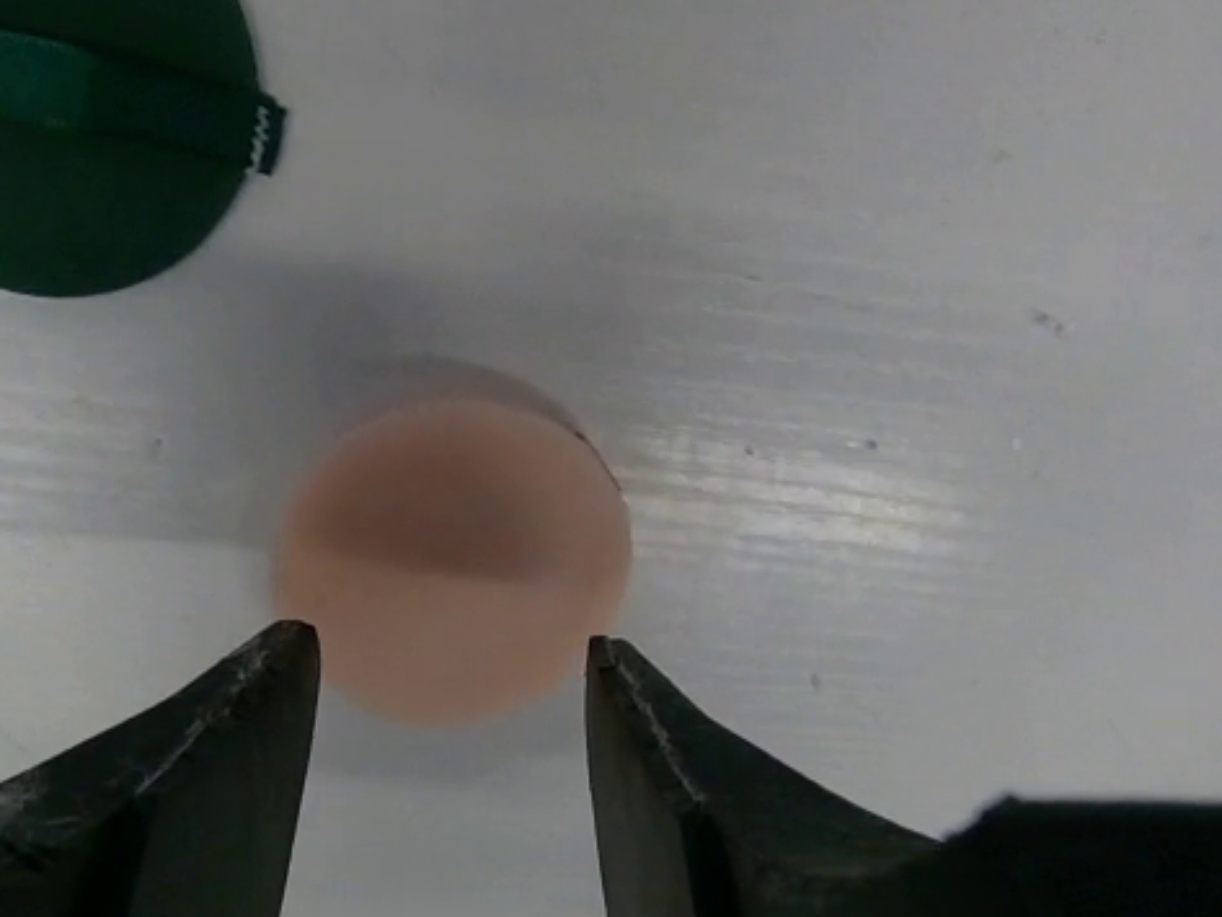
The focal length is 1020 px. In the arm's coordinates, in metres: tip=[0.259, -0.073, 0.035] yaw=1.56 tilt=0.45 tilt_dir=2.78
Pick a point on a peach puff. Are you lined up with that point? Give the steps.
Peach puff: pixel (455, 533)
Where the gripper would land: (429, 588)
Offset right in the picture ≈ 0.005 m
Offset up in the picture ≈ 0.009 m
Picture right, in the arm's axes = (cos(yaw), sin(yaw)) = (cos(1.56), sin(1.56)) = (0.011, 1.000)
Picture up, in the arm's axes = (-sin(yaw), cos(yaw)) = (-1.000, 0.011)
Move = offset right × picture right + offset up × picture up = 0.005 × (0.011, 1.000) + 0.009 × (-1.000, 0.011) = (-0.009, 0.005) m
Goal = tip + move = (0.259, -0.073) + (-0.009, 0.005) = (0.250, -0.068) m
Length of the move = √((-0.009)² + 0.005²) = 0.010 m
Lined up (within 0.02 m)? 0.010 < 0.02, so yes
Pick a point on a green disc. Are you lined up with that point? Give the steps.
Green disc: pixel (21, 107)
Where the gripper would land: (429, 588)
Offset right in the picture ≈ -0.048 m
Offset up in the picture ≈ 0.073 m
Picture right, in the arm's axes = (cos(yaw), sin(yaw)) = (cos(1.56), sin(1.56)) = (0.011, 1.000)
Picture up, in the arm's axes = (-sin(yaw), cos(yaw)) = (-1.000, 0.011)
Move = offset right × picture right + offset up × picture up = -0.048 × (0.011, 1.000) + 0.073 × (-1.000, 0.011) = (-0.074, -0.047) m
Goal = tip + move = (0.259, -0.073) + (-0.074, -0.047) = (0.185, -0.120) m
Length of the move = √((-0.074)² + (-0.047)²) = 0.088 m
Lined up (within 0.02 m)? 0.088 ≥ 0.02, so no
